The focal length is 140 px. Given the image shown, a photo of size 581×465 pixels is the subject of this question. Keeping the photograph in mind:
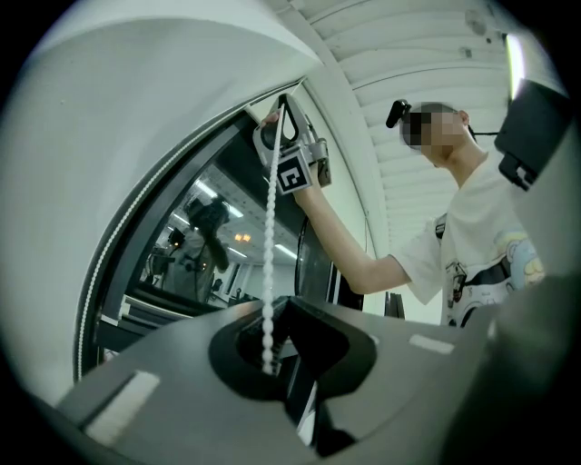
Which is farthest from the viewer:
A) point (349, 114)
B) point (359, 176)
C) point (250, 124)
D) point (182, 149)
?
point (359, 176)

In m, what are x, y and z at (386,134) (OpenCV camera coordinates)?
(0.987, -0.989, 1.052)

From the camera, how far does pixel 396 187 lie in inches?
59.71

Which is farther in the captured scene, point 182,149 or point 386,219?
point 386,219

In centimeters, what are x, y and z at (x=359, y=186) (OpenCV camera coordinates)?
(76.9, -49.8, 138.0)

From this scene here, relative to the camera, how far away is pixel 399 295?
6.812 feet

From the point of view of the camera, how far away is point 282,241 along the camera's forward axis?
367mm

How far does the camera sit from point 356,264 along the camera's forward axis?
27.5 cm

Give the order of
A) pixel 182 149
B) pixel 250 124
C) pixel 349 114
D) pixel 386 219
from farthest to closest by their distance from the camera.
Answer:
1. pixel 386 219
2. pixel 349 114
3. pixel 250 124
4. pixel 182 149

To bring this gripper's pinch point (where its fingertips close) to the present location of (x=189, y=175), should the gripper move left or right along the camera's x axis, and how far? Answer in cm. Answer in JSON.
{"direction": "left", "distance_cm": 17.5}

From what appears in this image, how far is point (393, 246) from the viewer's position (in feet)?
8.746

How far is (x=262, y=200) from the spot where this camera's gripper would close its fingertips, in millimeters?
252

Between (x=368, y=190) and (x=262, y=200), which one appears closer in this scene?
(x=262, y=200)

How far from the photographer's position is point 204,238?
209 mm

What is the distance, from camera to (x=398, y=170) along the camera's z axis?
1.315 metres

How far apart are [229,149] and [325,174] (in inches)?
8.43

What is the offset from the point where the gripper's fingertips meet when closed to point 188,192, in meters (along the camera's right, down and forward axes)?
(-0.173, -0.117, 0.081)

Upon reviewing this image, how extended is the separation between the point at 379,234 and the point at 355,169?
1403 mm

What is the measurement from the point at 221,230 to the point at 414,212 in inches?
102.69

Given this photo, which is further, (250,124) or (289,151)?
(250,124)

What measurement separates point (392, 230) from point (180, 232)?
9.677 ft

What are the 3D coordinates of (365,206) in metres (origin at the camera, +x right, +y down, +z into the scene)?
(0.969, -0.320, 1.605)

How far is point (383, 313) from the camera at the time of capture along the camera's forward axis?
6.507 ft

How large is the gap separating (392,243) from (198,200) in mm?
3400

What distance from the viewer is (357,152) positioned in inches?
43.09

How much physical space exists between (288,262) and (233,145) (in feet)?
1.050
